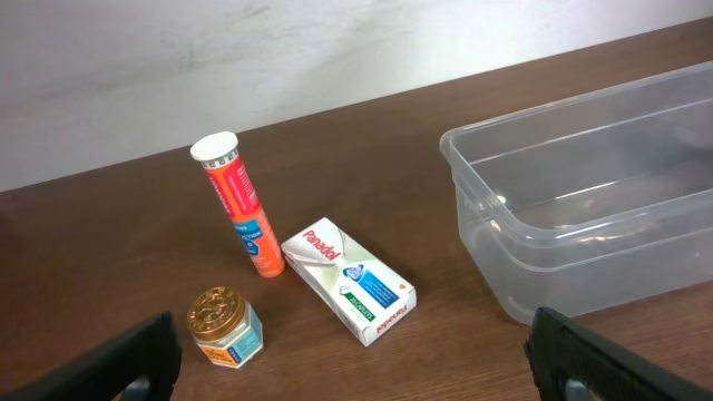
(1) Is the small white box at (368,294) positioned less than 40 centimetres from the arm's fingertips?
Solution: yes
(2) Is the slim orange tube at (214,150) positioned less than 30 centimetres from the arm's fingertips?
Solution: yes
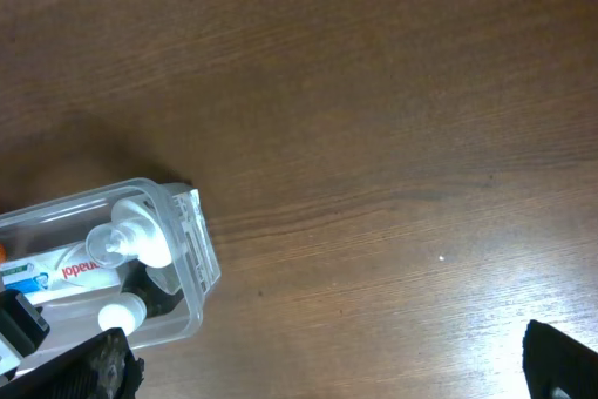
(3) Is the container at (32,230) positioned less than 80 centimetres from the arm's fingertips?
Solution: yes
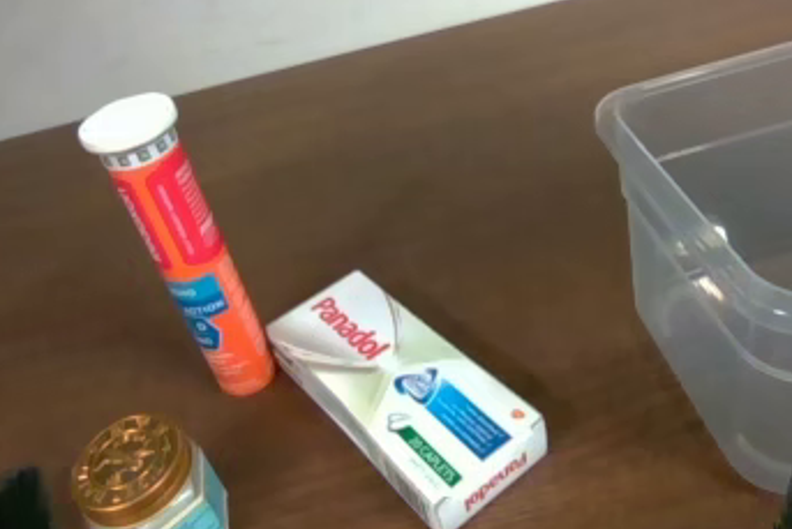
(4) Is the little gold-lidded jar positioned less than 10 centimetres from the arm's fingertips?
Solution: no
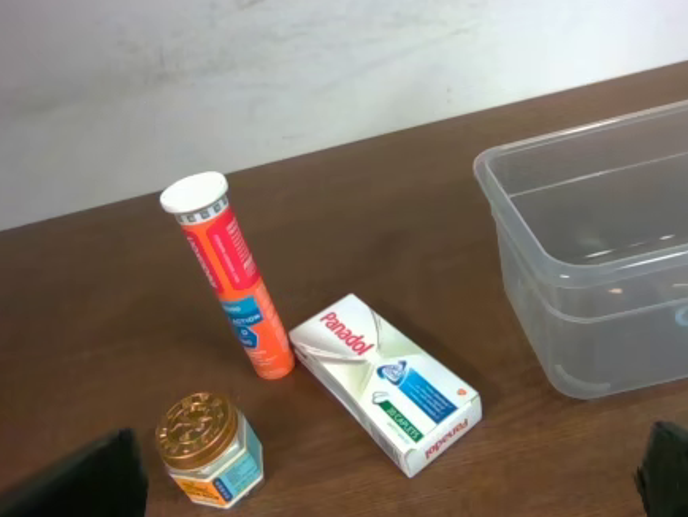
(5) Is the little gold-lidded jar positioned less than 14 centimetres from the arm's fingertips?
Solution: no
